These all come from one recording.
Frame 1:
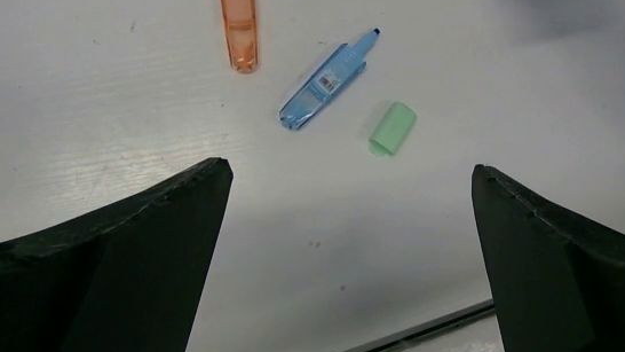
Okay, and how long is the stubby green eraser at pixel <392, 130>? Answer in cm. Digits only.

4.3

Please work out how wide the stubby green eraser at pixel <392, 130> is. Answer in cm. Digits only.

2.4

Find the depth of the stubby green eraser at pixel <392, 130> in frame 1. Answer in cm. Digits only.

36.2

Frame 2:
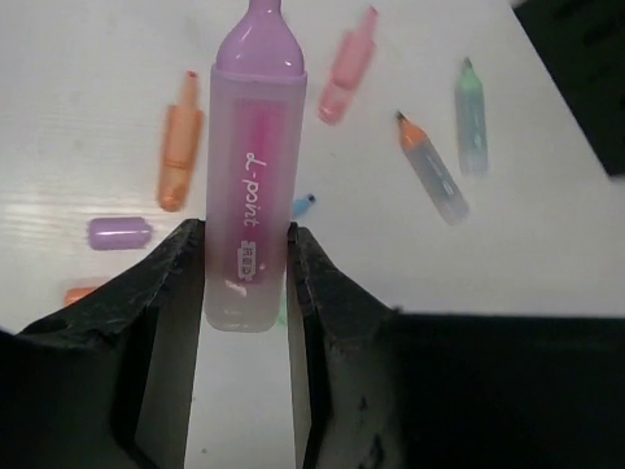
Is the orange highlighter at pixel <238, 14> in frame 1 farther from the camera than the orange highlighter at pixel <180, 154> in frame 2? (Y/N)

N.

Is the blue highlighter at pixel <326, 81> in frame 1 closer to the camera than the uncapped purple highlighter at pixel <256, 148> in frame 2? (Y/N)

N.

